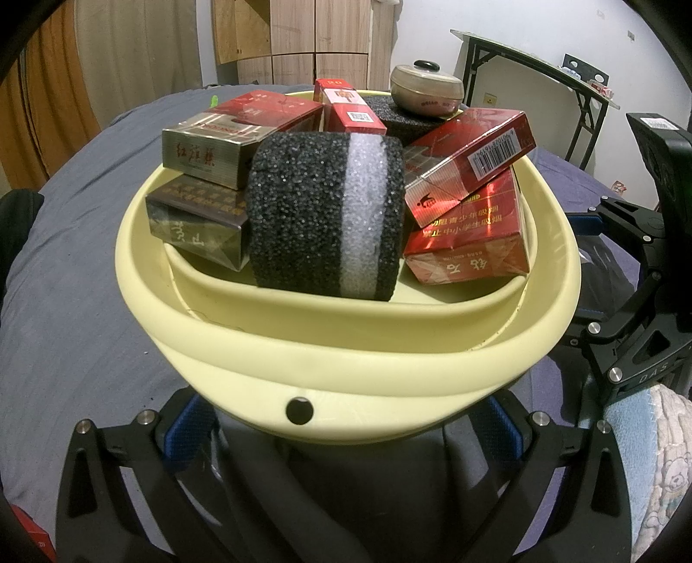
Which has the larger depth value, the spot at (247,102) or the spot at (206,334)?
spot at (247,102)

Need depth of the spot at (426,442) from the camera. Report lengths in meters. A rough figure will do. Number only.
0.10

Which object has the greater depth, the spot at (282,162) or the spot at (488,179)?
spot at (488,179)

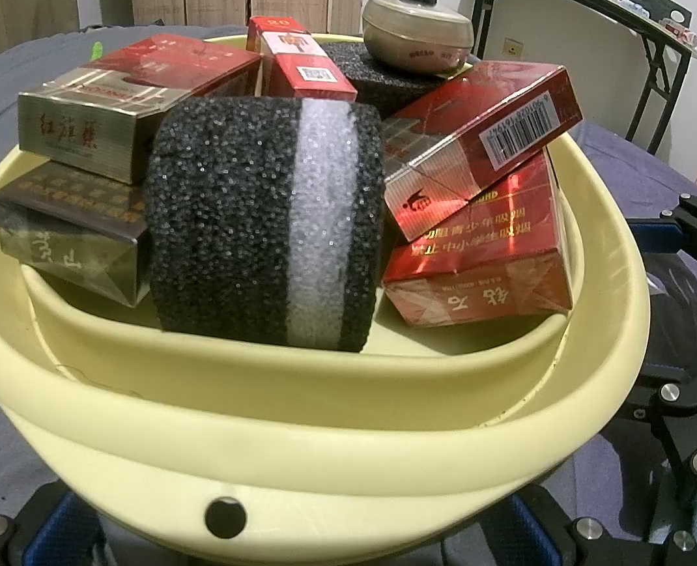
Which has the larger depth value, the spot at (120,471) or the spot at (249,58)?
spot at (249,58)

Need depth of the spot at (81,128) from the camera. Report lengths in meters. A rough figure will do. Number only.
0.10

Which object has the greater depth, the spot at (484,12) or the spot at (122,406)?
spot at (484,12)

